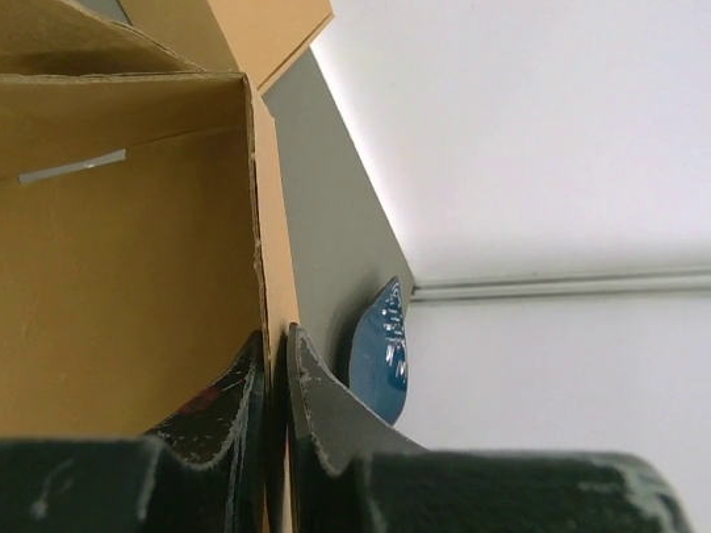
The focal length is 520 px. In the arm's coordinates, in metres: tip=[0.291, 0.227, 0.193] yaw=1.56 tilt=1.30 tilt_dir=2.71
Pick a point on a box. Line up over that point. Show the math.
Box: at (245, 8)
Where the gripper would land: (85, 344)
Gap right in the picture ≈ 0.122 m
Gap up in the picture ≈ 0.239 m
Picture right, in the arm's axes = (cos(yaw), sin(yaw)) = (cos(1.56), sin(1.56)) = (0.011, 1.000)
Picture up, in the arm's axes = (-sin(yaw), cos(yaw)) = (-1.000, 0.011)
Move = gap right × picture right + gap up × picture up = 0.122 × (0.011, 1.000) + 0.239 × (-1.000, 0.011) = (-0.238, 0.125) m
New position = tip + move = (0.291, 0.227) + (-0.238, 0.125) = (0.053, 0.352) m
Length of the move = √((-0.238)² + 0.125²) = 0.269 m
Lined up before moving (within 0.02 m)? 0.269 ≥ 0.02, so no
